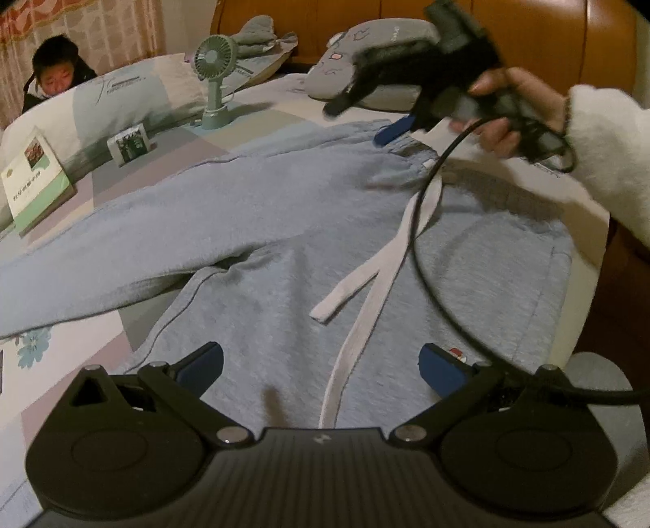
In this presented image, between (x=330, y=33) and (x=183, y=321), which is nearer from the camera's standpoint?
(x=183, y=321)

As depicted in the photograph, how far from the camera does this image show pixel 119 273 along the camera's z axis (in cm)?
27.4

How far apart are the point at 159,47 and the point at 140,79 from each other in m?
1.713

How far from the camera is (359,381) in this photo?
0.187 metres

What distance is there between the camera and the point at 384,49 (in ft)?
0.631

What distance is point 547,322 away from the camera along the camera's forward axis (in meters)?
0.193

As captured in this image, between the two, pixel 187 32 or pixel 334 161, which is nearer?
pixel 334 161

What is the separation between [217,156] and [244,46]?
64.2 centimetres

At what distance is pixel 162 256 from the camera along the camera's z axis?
0.899 ft

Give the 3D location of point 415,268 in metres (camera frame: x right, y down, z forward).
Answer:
(0.079, -0.004, 0.248)

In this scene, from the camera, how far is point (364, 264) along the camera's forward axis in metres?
0.253

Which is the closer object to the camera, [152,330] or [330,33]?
[152,330]

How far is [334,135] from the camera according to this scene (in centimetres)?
43.0

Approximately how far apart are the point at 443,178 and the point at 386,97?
297mm

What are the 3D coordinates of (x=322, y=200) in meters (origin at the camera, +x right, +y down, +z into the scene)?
(0.001, -0.079, 0.321)

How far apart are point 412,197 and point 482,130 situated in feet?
0.331

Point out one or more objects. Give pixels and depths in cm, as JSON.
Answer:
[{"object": "bed", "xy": [81, 337], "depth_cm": 22.8}, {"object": "white drawstring", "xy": [374, 300], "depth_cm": 22.9}, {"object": "light blue sweatpants", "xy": [264, 227], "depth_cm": 29.4}, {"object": "small green fan", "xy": [215, 81], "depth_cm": 50.6}]

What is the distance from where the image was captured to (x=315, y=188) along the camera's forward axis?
0.343 meters
